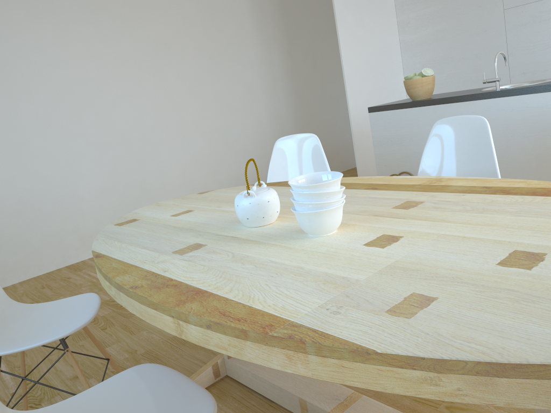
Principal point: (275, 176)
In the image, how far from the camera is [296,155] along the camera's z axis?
2720mm

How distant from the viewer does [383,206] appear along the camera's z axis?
149cm

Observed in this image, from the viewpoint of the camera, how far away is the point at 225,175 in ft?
17.3

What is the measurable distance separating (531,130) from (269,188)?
1.77m

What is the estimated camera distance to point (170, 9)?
15.8ft

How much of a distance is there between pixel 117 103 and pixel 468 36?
3384 millimetres

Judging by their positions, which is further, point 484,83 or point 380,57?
point 380,57

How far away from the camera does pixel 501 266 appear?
0.91 meters

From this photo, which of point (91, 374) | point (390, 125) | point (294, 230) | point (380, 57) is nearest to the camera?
point (294, 230)

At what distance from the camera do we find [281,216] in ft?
5.21

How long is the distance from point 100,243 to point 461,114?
2.19 metres

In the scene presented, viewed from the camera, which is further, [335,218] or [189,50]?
[189,50]

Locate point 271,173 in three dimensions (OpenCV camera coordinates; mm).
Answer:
(-23, -14, 2736)

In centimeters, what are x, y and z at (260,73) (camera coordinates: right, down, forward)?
(-18, -120, 558)

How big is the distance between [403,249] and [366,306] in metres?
0.29

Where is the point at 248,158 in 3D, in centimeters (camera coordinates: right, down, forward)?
(-31, -20, 548)

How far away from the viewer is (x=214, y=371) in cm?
197

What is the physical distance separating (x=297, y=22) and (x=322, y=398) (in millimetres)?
5105

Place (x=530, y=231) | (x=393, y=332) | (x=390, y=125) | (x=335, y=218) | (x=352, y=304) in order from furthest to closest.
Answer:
(x=390, y=125) > (x=335, y=218) > (x=530, y=231) > (x=352, y=304) > (x=393, y=332)

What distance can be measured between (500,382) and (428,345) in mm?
101

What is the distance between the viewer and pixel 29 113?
3.98 m

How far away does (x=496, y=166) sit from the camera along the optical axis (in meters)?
1.99

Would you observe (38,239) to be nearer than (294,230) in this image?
No
